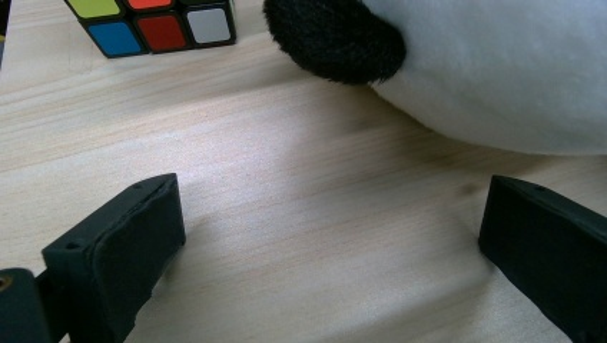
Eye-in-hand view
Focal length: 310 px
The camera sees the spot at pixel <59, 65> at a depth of 5.1 in.
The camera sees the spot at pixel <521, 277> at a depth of 2.9 in.
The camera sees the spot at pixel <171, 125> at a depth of 4.6 in.
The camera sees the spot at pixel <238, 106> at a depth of 4.7 in.
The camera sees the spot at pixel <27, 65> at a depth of 5.1 in.
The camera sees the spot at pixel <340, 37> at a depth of 2.6 in.
